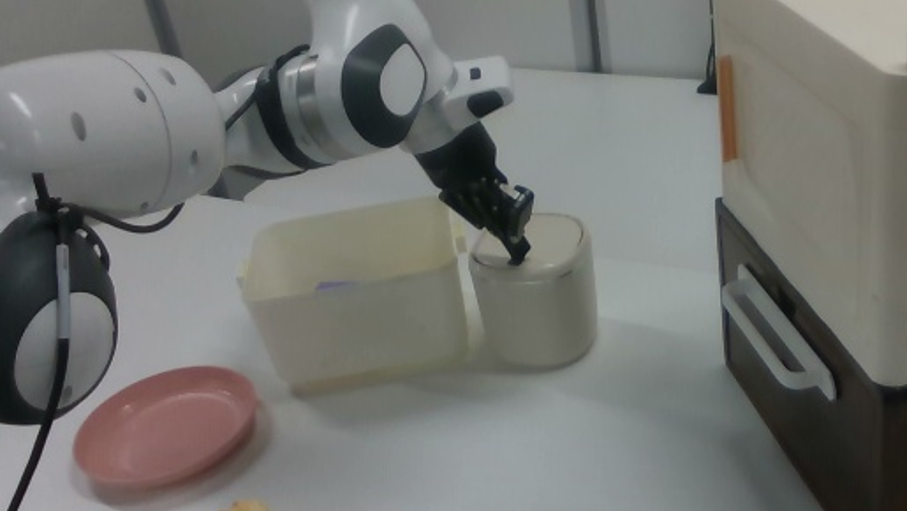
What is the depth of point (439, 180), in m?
1.051
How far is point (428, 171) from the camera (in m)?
1.047
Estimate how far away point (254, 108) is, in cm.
91.5
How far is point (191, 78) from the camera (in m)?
0.709
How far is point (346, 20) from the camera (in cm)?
90.0
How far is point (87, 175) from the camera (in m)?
0.633
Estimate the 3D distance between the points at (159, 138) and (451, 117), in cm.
36.5
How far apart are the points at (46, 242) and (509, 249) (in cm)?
60.3
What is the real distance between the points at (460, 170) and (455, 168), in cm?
0.6
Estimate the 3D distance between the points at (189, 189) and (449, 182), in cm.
36.4
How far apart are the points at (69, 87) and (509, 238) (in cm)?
55.6
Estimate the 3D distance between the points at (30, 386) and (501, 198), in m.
0.572
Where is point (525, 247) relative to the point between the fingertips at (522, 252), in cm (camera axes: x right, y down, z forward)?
0.4, -0.5, -1.5
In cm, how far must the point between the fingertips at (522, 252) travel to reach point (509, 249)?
2.0
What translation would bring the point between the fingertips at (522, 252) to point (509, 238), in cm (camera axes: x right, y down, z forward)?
-1.2, -1.4, -2.6
